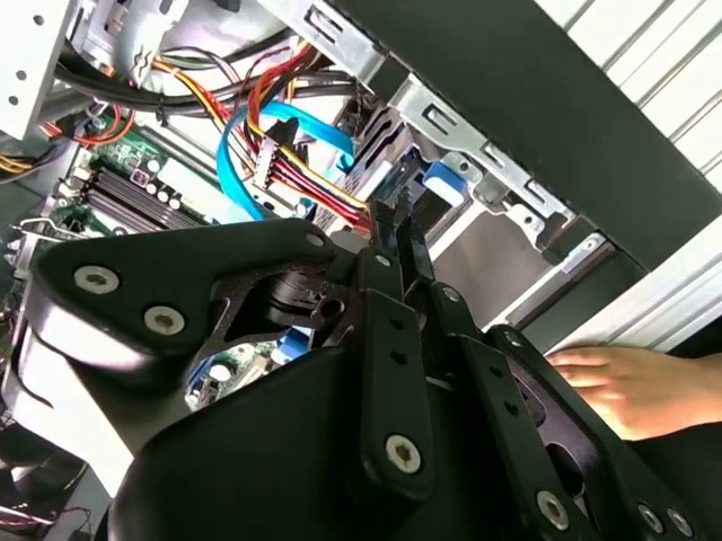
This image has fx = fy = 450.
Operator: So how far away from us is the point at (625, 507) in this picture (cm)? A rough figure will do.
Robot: Roughly 8 centimetres.
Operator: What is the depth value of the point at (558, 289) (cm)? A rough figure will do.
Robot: Roughly 18 centimetres.
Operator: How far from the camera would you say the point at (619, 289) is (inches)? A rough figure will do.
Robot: Roughly 7 inches.
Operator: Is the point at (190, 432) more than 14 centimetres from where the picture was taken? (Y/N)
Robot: N.
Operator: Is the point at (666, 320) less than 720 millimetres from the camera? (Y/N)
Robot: Y.
